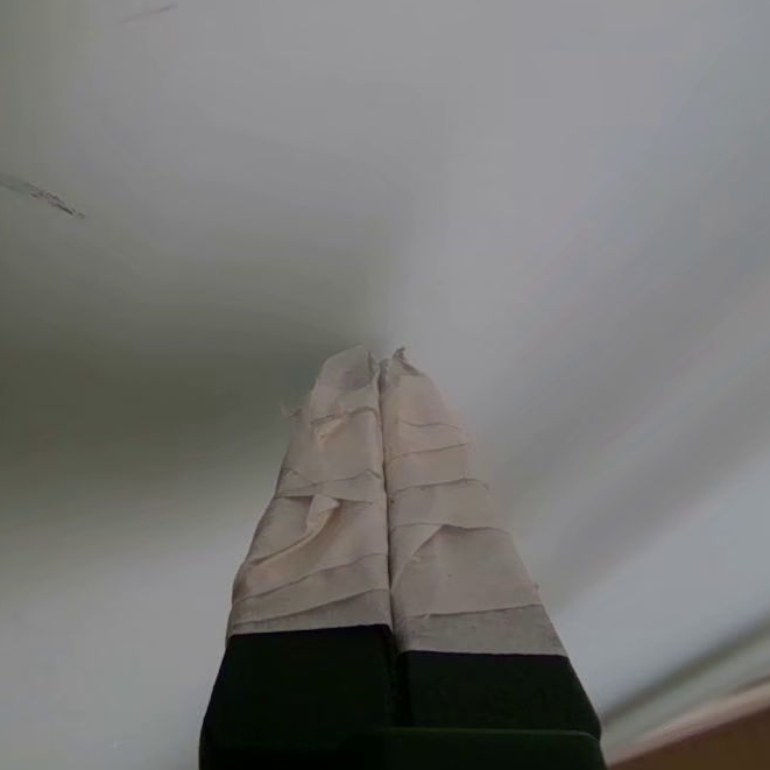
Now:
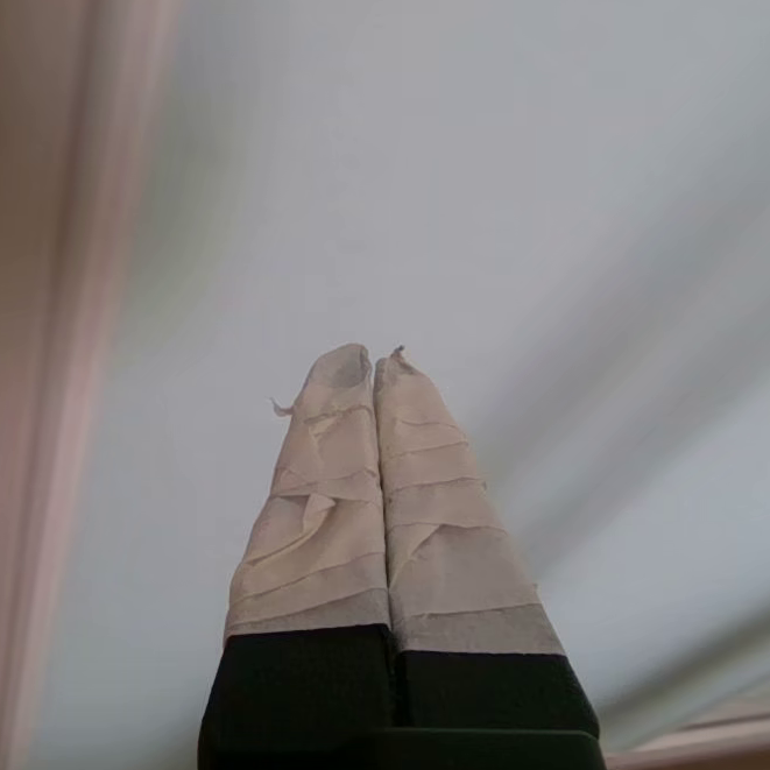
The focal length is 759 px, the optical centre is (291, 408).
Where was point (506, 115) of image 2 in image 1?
out of view
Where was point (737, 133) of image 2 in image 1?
out of view
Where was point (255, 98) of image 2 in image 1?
out of view
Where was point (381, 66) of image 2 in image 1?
out of view
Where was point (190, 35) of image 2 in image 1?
out of view
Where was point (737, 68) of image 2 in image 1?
out of view
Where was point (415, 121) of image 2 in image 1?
out of view
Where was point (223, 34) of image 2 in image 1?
out of view
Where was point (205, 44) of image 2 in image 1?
out of view
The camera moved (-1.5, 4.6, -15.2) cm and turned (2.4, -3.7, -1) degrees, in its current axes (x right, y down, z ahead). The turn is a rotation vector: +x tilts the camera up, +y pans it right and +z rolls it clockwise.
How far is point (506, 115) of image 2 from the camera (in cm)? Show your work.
Match in image 1: out of view, so can't triangulate
Depth ≈ 22.9 cm
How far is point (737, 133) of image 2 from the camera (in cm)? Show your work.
Match in image 1: out of view, so can't triangulate
Depth ≈ 25.1 cm
